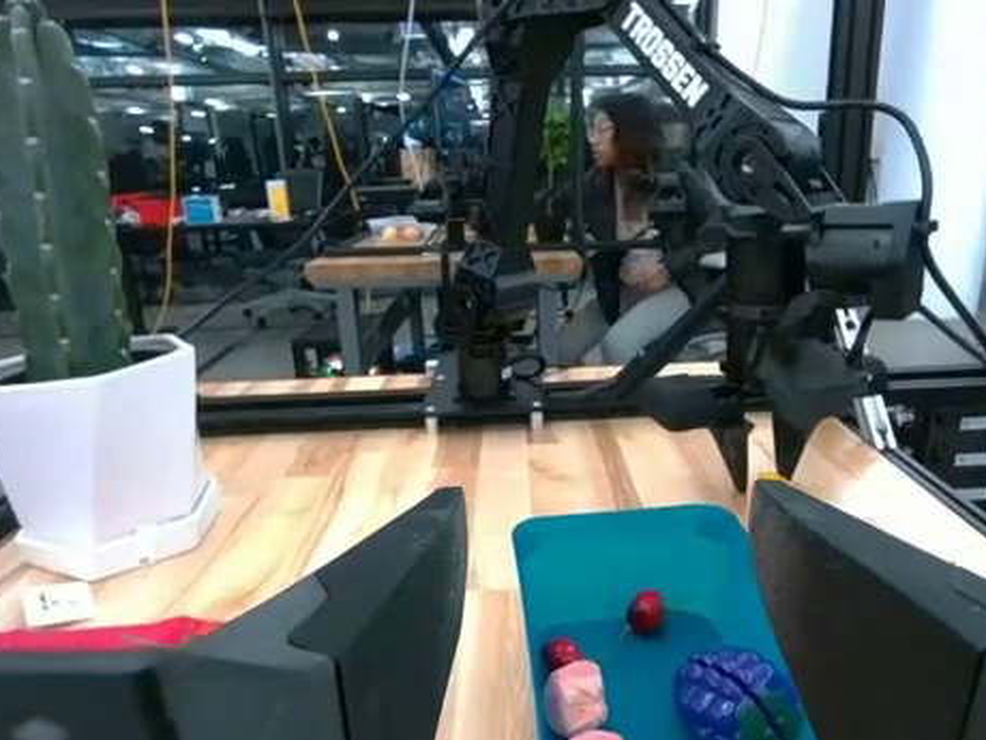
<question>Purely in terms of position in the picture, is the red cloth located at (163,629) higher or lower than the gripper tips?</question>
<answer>lower</answer>
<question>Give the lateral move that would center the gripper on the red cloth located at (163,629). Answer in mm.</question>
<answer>234 millimetres to the left</answer>
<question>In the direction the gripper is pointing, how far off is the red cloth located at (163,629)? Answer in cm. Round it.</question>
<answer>24 centimetres</answer>
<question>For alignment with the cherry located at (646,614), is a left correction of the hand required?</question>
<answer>no</answer>
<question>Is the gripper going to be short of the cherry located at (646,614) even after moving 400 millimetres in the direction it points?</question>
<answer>no</answer>
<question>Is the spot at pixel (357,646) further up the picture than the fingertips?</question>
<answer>no</answer>
